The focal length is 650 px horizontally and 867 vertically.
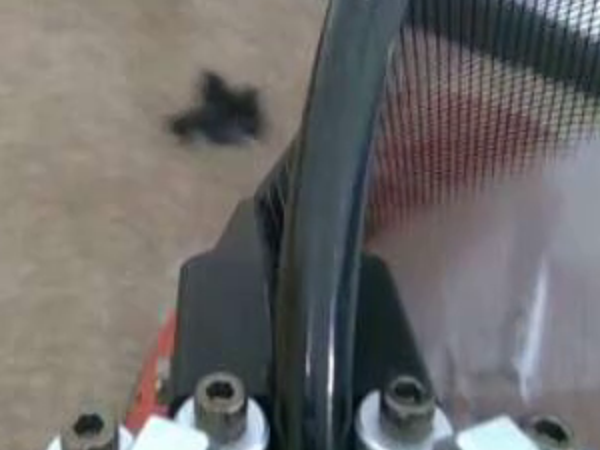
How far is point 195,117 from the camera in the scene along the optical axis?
0.427 meters

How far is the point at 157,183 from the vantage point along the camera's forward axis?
406mm

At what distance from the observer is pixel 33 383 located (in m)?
0.346

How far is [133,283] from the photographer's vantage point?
0.386 meters

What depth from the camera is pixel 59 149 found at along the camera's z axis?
37.8 centimetres

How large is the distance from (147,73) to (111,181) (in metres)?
0.061

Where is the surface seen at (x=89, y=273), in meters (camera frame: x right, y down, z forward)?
(-0.125, 0.021, 0.374)

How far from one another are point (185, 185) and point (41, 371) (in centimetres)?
12.6

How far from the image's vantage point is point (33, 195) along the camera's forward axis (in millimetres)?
366

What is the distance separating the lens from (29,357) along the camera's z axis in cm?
34.8

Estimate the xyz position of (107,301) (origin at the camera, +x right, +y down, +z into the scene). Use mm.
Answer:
(-115, 34, 376)

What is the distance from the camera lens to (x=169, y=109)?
1.375ft

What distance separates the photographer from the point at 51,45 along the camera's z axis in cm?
38.6

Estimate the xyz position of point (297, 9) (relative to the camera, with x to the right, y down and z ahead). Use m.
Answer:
(-0.004, -0.118, 0.484)
